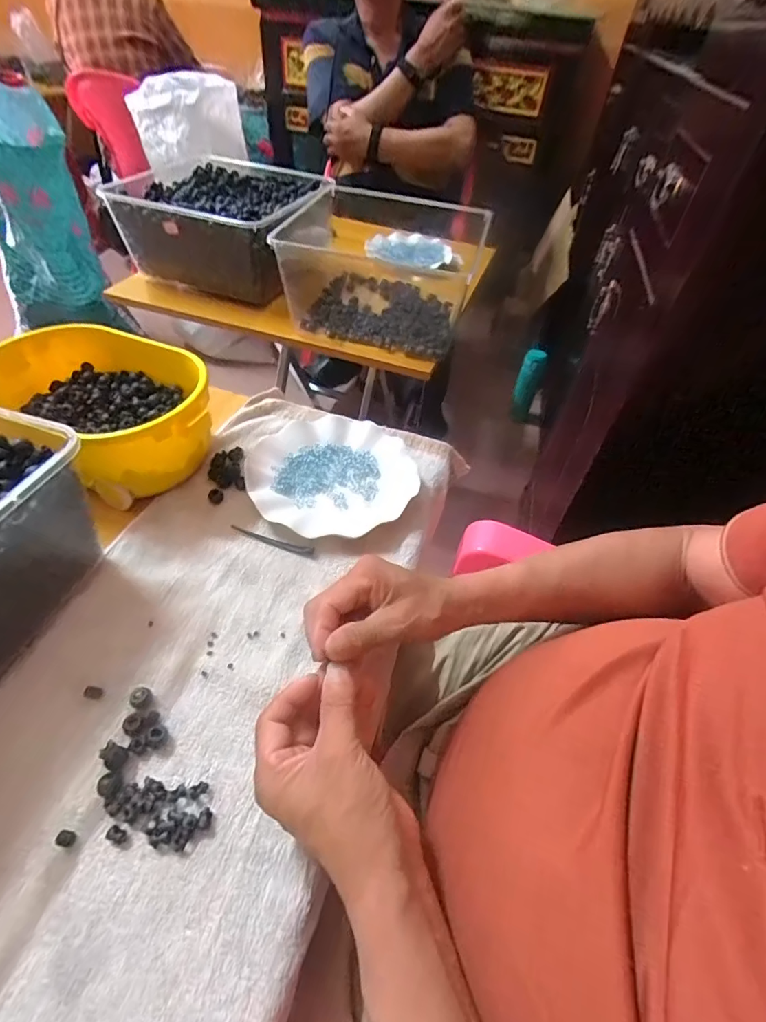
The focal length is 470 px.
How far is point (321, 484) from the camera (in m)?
0.520
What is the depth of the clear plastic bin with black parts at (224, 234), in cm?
85.1
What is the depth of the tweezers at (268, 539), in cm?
47.4
